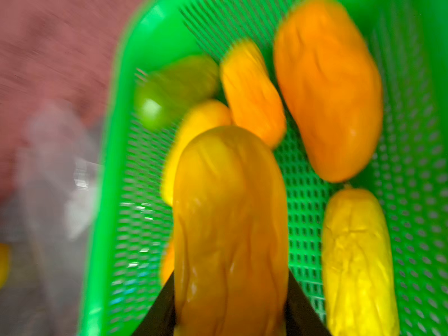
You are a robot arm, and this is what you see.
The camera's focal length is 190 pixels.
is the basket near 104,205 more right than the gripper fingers No
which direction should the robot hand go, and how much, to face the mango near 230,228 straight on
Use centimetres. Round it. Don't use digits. Zero centimetres to the left, four centimetres up
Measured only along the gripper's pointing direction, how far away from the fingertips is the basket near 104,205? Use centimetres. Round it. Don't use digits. Eight centimetres
